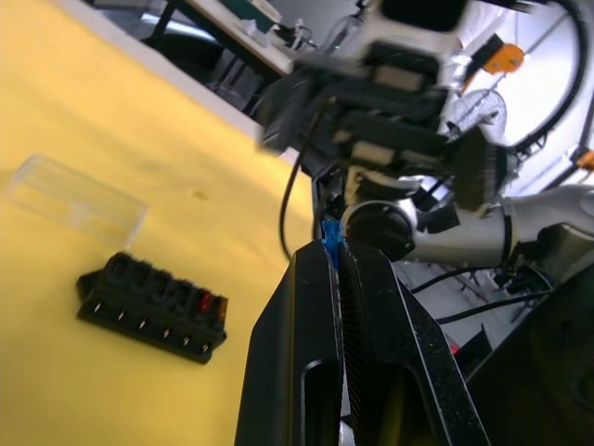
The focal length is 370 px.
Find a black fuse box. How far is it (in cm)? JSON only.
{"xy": [131, 297], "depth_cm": 22.4}
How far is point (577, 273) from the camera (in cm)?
28.1
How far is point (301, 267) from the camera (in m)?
0.08
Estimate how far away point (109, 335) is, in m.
0.23
